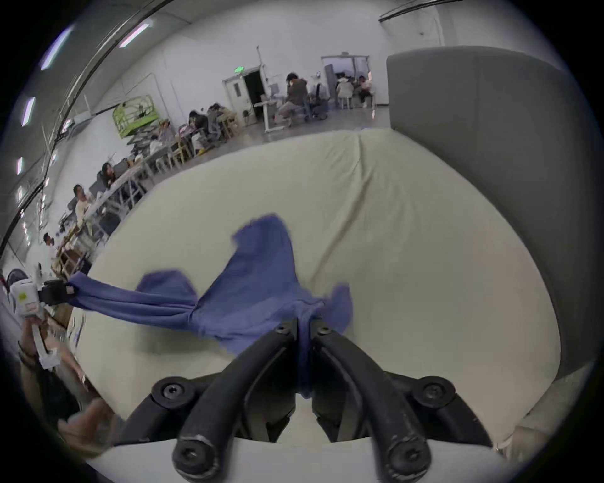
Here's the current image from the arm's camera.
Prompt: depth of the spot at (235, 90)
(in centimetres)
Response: 452.4 cm

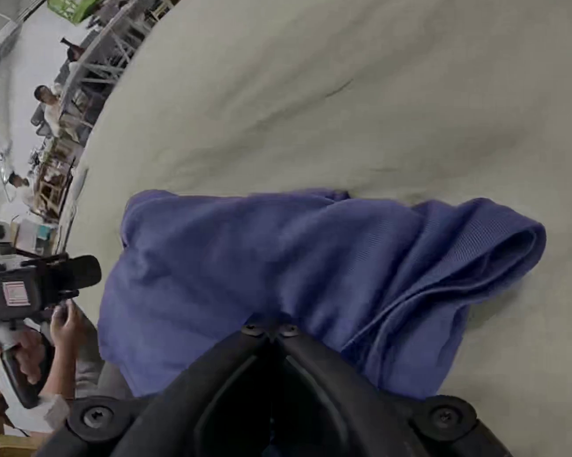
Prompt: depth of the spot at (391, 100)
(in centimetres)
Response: 12.6 cm

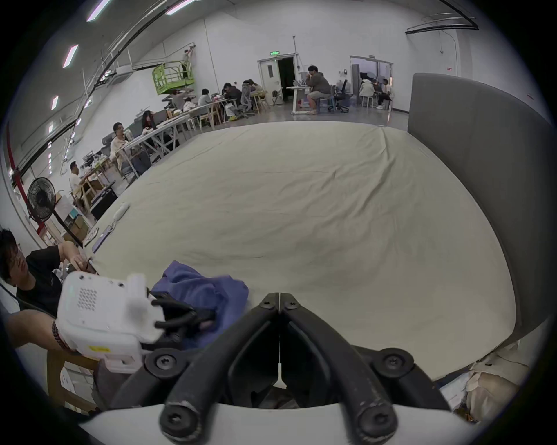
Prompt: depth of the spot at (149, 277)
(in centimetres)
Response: 33.5 cm

